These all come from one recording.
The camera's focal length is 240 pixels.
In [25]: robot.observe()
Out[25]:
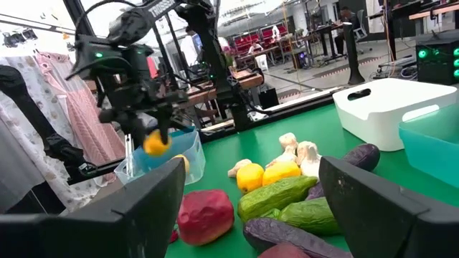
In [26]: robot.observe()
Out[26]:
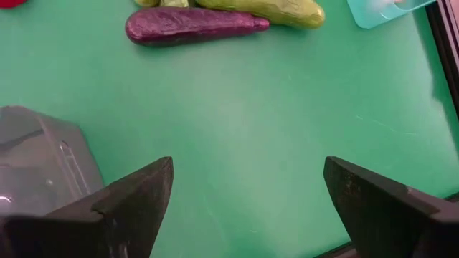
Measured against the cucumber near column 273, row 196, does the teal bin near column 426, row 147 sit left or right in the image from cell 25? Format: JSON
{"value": "right"}
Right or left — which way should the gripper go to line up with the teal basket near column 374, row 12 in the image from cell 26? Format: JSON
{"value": "right"}
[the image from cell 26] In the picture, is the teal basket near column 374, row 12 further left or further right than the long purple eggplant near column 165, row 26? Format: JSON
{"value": "right"}
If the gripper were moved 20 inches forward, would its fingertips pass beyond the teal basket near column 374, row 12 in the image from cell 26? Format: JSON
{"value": true}
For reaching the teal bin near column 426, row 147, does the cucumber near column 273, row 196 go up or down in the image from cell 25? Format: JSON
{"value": "up"}
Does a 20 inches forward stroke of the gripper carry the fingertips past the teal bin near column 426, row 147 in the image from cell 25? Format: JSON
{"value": true}
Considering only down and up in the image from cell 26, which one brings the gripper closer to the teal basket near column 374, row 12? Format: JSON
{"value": "up"}
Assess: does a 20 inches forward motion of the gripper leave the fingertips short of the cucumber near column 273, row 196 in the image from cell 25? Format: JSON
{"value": false}
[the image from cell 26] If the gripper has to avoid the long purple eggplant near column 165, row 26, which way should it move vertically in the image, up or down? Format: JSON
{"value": "down"}
